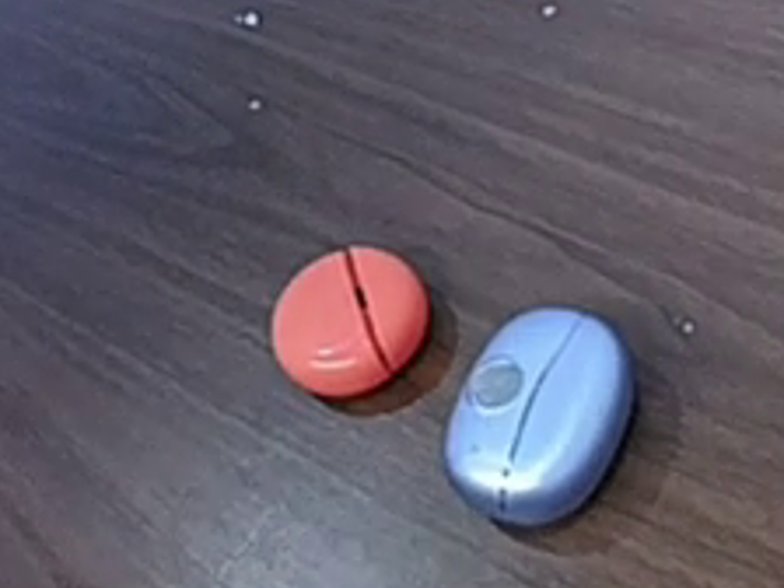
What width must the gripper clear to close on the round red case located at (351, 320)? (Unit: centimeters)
5.1 centimeters
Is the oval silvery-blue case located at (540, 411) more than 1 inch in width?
yes
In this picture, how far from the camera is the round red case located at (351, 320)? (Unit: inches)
14.1 inches
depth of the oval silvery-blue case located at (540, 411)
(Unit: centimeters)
31.0 centimeters
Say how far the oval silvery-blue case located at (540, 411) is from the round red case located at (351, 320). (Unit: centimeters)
7.5 centimeters
